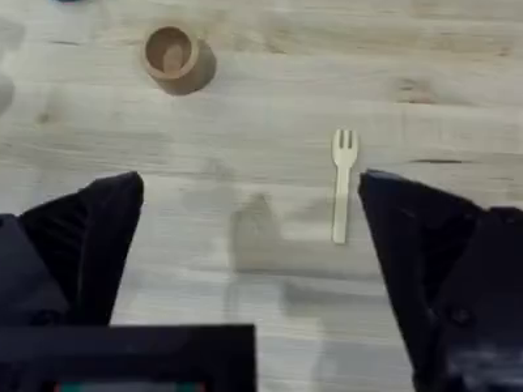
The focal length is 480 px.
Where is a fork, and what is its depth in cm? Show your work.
Location: (341, 183)
Endpoints: (345, 130), (345, 243)
Size in the image = 243 - 130 = 113 px
Physical size ≈ 11.3 cm
Distance = focal length * physical size / size in the image = 480 * 11.3 / 113 = 48.0 cm
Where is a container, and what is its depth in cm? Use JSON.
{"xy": [173, 59], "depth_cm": 47.4}
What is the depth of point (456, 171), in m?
0.47
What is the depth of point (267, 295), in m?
0.46
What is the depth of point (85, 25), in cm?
51.3
